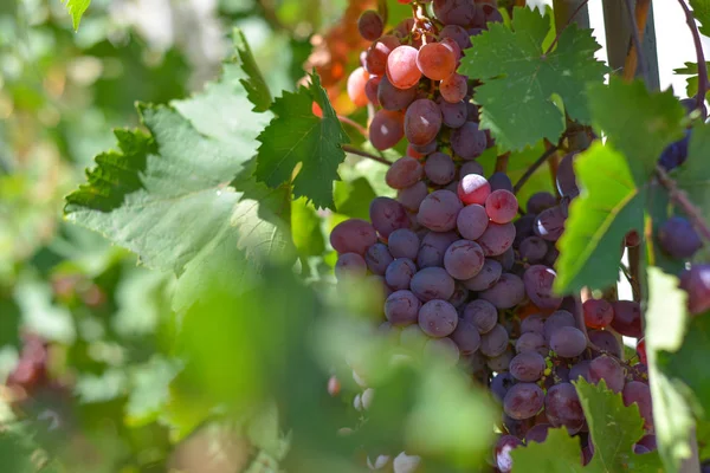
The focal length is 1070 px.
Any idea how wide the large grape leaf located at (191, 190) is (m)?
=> 0.143 m.
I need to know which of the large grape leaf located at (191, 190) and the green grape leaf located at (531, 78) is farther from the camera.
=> The large grape leaf.
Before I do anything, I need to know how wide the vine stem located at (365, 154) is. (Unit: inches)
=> 0.1 in.
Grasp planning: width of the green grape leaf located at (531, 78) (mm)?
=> 69 mm.
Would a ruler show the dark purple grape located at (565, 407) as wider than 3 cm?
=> No.
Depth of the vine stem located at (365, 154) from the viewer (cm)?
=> 59.3 cm.
